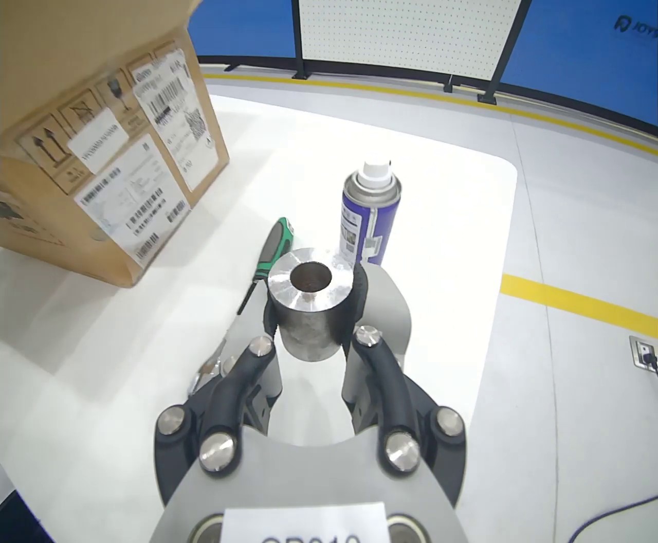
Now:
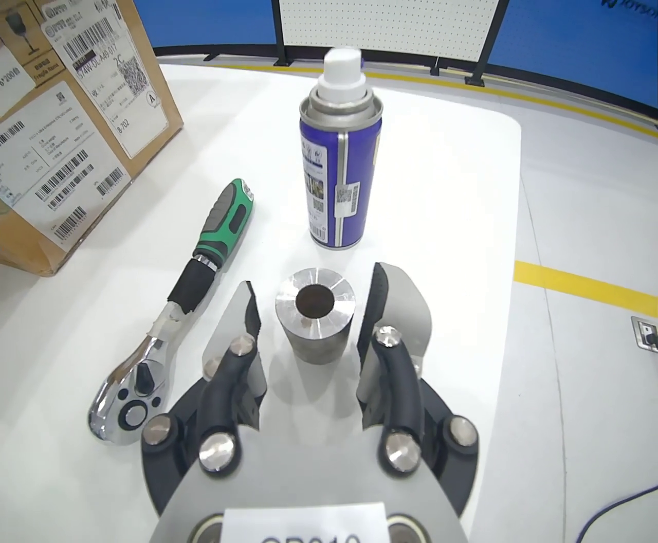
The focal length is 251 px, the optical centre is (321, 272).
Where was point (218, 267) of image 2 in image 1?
hidden
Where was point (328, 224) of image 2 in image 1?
[355, 260]
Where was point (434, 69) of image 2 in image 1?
[447, 86]
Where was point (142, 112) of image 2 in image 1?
[201, 153]
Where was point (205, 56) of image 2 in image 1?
[226, 66]
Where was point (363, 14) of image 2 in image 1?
[380, 31]
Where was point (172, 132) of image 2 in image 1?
[221, 167]
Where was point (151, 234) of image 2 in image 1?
[212, 257]
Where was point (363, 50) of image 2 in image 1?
[378, 66]
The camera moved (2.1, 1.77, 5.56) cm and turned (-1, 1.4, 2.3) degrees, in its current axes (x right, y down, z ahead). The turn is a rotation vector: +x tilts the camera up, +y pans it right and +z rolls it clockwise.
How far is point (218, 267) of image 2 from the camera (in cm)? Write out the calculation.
Same point in image 1: hidden, so can't triangulate
Estimated depth ~ 17.9 cm
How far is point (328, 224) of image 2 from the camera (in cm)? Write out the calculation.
Same point in image 1: (355, 260)
Lens distortion: small
Corrected for the turn = (355, 260) rotated by (1, -1.4, -2.3) degrees = (348, 254)
Shift in y = 254 - 224 = 30 px
Pixels from centre = 254 - 272 = -18 px
Depth = (focal length * move down - pixels from centre * move ahead) / shift = (251 * 1.77 - (-18) * 5.56) / 30 = (444.27 - (-100.08)) / 30 = 544.35 / 30 = 18.1 cm
